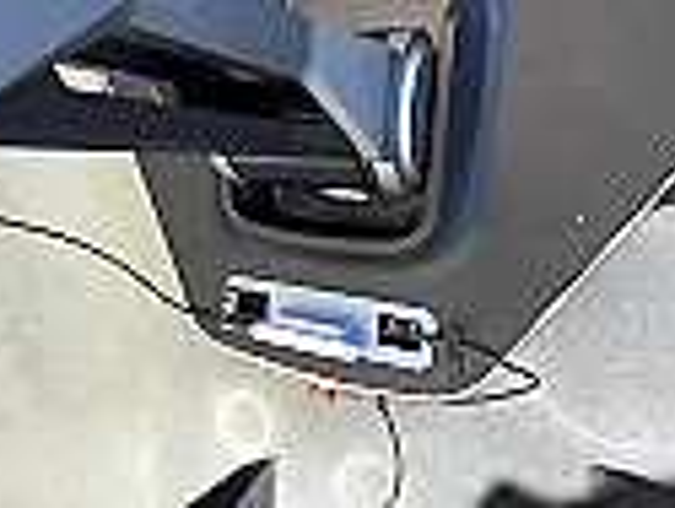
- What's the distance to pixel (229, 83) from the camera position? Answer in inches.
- About 12.6 in from the camera.
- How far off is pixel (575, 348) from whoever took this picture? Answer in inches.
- Roughly 25.6 in from the viewpoint.
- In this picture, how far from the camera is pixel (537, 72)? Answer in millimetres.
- I'd say 356 mm.
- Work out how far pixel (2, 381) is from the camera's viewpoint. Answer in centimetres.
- Around 139.4 cm.
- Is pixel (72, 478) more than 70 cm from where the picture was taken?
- yes
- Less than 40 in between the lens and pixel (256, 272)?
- yes
